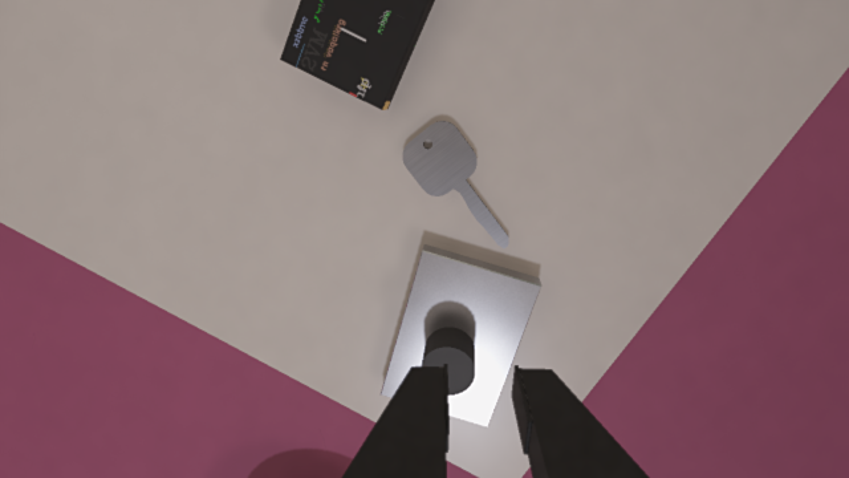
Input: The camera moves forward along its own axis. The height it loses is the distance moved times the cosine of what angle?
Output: 17°
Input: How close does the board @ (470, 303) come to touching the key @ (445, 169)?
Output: 0.9 cm
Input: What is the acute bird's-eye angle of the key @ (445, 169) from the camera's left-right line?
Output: 52°
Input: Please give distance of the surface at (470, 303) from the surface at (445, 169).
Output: 5.9 cm
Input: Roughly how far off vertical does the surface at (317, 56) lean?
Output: 90°
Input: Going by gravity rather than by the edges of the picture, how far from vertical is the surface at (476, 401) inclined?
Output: 90°
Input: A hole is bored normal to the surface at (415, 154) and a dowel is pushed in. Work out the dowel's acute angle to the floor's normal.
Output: 0°
